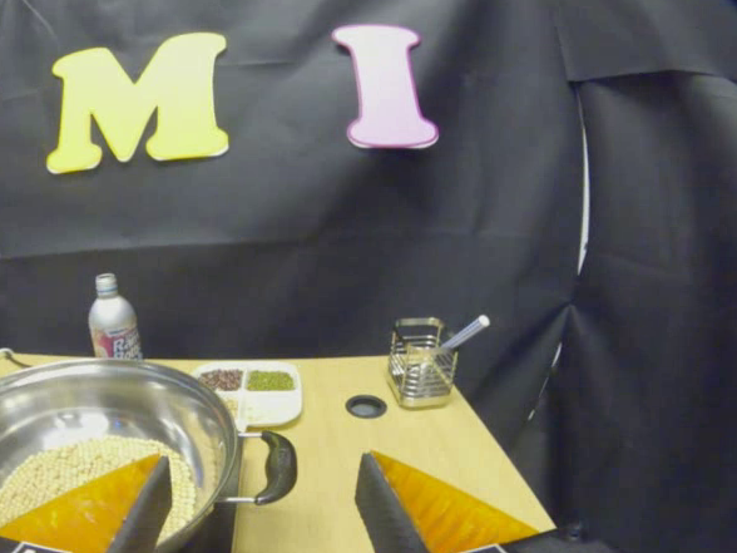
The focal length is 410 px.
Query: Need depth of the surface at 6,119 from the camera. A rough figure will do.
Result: Maybe 50 centimeters.
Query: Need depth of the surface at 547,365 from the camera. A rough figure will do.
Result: Maybe 89 centimeters.
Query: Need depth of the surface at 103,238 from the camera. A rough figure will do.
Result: Maybe 63 centimeters.
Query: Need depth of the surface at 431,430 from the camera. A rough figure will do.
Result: Maybe 46 centimeters.
